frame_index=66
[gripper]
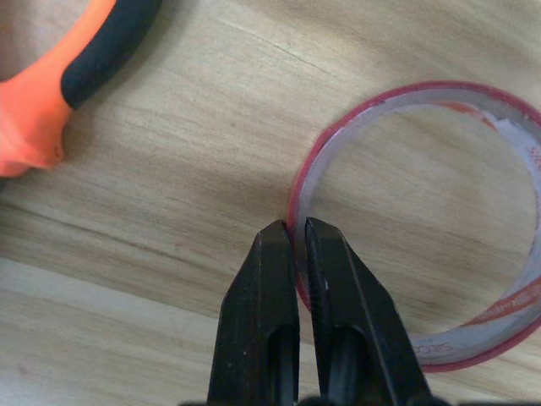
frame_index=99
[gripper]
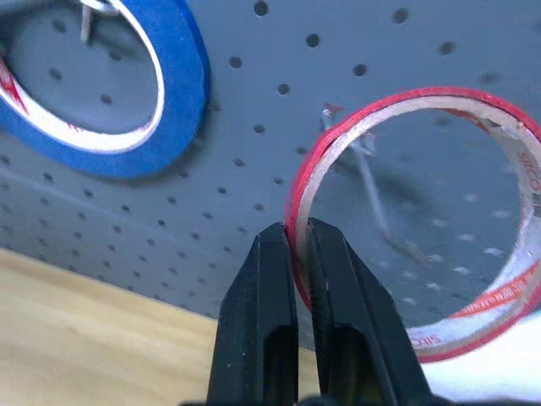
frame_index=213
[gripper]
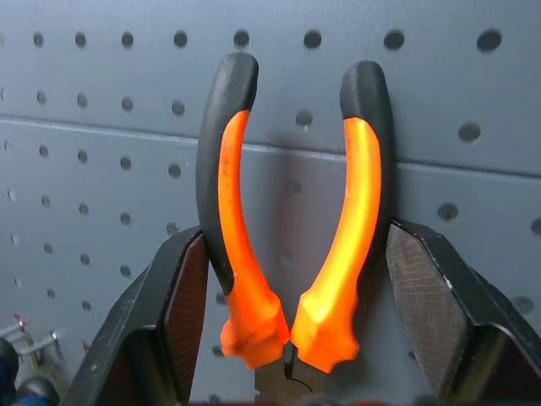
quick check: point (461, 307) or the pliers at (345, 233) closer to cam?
point (461, 307)
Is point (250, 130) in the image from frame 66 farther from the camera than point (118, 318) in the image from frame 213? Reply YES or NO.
YES
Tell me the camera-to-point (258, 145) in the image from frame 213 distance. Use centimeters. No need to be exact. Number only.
12
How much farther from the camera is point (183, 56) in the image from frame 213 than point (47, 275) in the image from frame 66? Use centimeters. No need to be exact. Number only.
2
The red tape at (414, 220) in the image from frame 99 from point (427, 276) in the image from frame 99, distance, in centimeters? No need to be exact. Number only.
6
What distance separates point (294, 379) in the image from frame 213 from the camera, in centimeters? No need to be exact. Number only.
11
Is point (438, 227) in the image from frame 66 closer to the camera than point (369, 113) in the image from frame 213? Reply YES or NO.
NO
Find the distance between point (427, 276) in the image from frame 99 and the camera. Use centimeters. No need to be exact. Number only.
22
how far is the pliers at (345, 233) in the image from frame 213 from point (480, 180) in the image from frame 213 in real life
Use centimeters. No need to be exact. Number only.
5
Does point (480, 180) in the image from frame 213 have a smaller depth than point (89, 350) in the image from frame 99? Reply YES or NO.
YES
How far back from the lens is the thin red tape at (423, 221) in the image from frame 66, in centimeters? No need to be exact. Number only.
11
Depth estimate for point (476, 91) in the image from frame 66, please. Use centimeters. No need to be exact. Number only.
11
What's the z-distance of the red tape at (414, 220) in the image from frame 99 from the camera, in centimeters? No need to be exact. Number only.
19
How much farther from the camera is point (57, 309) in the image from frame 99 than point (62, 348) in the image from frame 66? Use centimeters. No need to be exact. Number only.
16
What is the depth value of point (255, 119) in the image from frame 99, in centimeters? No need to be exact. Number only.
16
